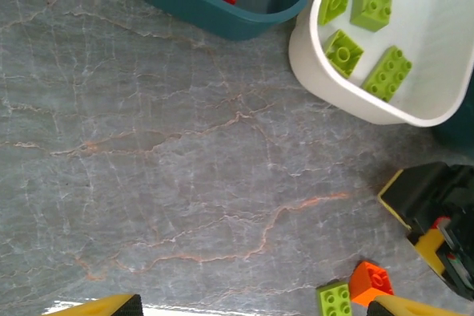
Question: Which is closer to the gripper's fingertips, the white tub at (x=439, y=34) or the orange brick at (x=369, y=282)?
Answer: orange brick

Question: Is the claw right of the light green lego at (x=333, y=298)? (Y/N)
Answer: N.

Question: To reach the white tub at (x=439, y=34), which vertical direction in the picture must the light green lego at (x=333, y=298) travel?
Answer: up

